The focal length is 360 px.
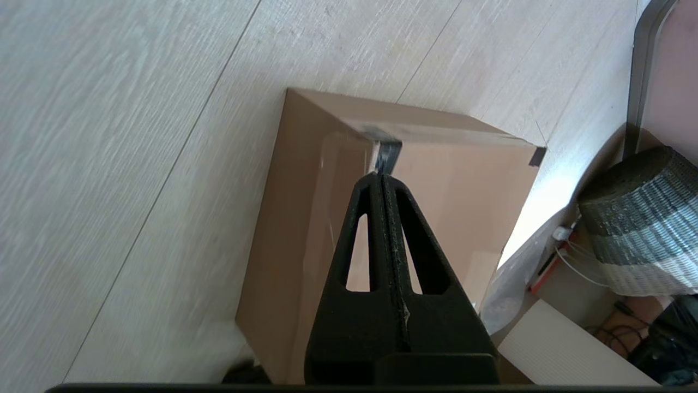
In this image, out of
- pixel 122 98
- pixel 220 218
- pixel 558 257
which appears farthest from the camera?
pixel 558 257

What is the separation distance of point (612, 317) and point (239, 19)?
60.46 inches

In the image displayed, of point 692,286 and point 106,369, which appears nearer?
point 106,369

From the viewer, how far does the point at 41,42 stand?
0.682 ft

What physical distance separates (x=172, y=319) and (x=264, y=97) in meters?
0.252

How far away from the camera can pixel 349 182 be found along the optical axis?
0.262 m

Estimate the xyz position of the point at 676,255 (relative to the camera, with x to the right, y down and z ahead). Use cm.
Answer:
(94.6, 15.5, 100.9)

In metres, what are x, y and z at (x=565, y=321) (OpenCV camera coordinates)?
(0.761, 0.423, 1.234)

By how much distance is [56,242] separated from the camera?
0.872ft

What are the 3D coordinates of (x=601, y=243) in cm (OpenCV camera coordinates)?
(83.8, 13.8, 116.0)

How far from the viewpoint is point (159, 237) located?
31.4cm

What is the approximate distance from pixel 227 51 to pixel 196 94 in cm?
4.1

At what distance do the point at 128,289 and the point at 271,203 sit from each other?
151mm

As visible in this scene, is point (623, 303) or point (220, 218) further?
point (623, 303)

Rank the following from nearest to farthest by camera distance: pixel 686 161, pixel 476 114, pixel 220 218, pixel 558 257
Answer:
pixel 220 218 < pixel 476 114 < pixel 686 161 < pixel 558 257

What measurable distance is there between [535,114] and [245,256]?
1.916 ft

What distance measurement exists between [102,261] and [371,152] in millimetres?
242

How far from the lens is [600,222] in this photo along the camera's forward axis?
1.129 m

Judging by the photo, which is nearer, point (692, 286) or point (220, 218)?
point (220, 218)

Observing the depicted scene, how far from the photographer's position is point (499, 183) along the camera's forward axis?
1.336 ft

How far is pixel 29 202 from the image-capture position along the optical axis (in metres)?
0.243

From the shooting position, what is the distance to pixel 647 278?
3.591 feet

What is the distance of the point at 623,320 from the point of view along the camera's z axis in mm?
1234
